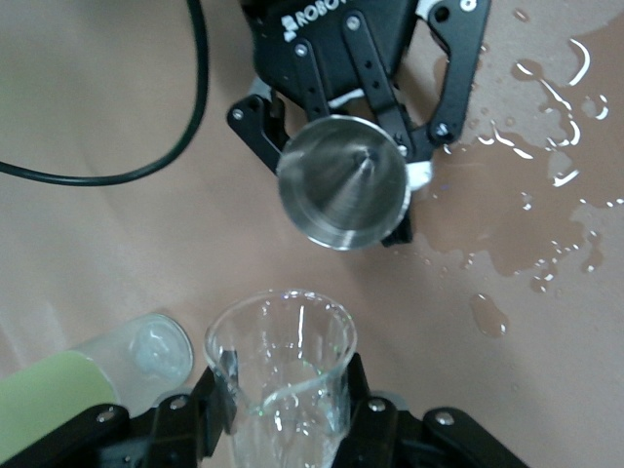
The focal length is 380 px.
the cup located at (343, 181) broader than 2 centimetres yes
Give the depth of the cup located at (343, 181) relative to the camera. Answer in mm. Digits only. 166
